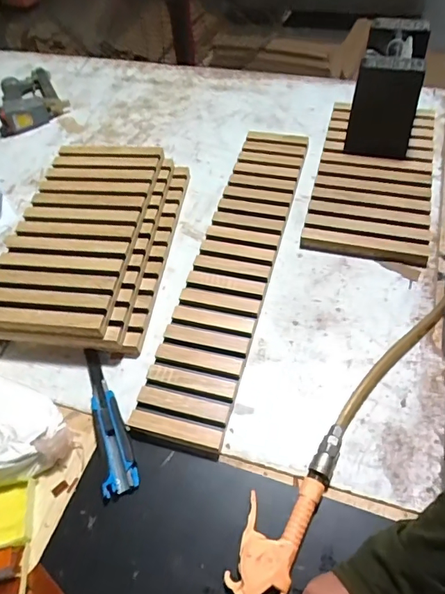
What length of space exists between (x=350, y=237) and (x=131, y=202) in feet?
1.088

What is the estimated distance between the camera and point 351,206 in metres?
0.707

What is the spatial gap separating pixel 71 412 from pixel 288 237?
39.4cm

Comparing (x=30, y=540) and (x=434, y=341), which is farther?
(x=434, y=341)

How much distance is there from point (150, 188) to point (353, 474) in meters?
0.490

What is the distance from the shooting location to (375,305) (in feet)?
2.032

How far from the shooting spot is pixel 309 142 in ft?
2.669

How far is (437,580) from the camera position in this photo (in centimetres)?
38.0

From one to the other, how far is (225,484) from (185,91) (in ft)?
2.559

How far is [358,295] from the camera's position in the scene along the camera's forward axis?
2.075 ft

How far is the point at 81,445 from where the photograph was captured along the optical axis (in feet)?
1.789

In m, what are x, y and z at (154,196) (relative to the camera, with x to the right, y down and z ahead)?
(-0.105, -0.156, 0.708)

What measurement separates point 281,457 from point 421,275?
33.1 cm

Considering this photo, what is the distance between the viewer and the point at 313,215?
696 mm

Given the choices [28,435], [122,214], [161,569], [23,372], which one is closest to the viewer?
[161,569]

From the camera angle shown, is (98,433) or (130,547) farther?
(98,433)

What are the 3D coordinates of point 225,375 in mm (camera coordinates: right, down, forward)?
(4, 97, 558)

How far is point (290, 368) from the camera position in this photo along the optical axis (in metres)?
0.576

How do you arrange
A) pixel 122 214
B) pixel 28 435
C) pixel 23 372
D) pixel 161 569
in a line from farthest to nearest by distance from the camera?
pixel 122 214 → pixel 23 372 → pixel 28 435 → pixel 161 569

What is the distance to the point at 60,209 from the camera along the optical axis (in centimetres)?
68.0

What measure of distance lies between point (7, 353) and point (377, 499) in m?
0.497

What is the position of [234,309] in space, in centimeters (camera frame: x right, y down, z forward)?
(1.6, 1.7, 61.4)

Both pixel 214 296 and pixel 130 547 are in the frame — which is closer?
pixel 130 547
